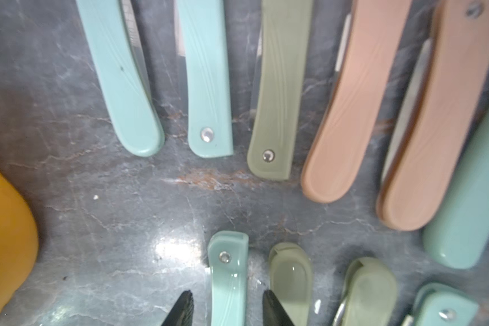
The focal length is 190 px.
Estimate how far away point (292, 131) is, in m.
0.089
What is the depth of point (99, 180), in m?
0.112
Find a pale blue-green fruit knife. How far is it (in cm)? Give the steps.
Location: (107, 17)
Endpoints: (99, 81), (146, 69)
Size in pixels = sqrt((146 - 99)^2 + (81 - 69)^2) = 49 px
Physical size: about 2.3 cm
Distance from the camera = focal length * physical size / size in pixels = 190 * 2.3 / 49 = 8.9 cm
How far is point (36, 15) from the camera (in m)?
0.100
